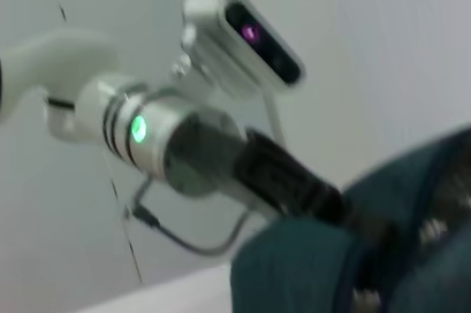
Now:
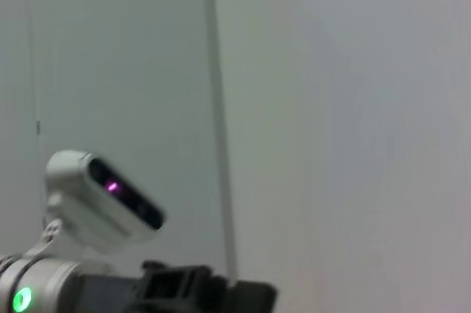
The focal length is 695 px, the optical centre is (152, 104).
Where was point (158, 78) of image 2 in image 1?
out of view
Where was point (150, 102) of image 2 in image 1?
out of view
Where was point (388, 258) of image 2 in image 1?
[424, 34]
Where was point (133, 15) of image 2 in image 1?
out of view
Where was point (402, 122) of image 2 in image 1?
out of view
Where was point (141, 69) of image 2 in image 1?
out of view
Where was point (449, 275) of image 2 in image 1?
out of view
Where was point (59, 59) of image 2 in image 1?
out of view
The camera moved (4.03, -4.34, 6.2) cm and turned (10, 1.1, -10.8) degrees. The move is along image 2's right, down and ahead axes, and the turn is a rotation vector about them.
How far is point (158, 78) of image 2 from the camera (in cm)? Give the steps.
In image 1: out of view, so can't triangulate
Depth by eye ≈ 135.1 cm
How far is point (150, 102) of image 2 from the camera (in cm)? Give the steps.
In image 1: out of view, so can't triangulate
Depth by eye ≈ 135.1 cm
